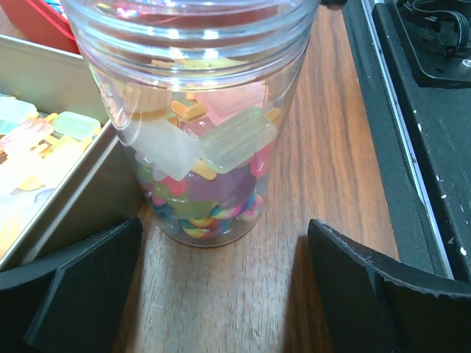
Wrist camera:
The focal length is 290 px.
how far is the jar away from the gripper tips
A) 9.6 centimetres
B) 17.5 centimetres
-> A
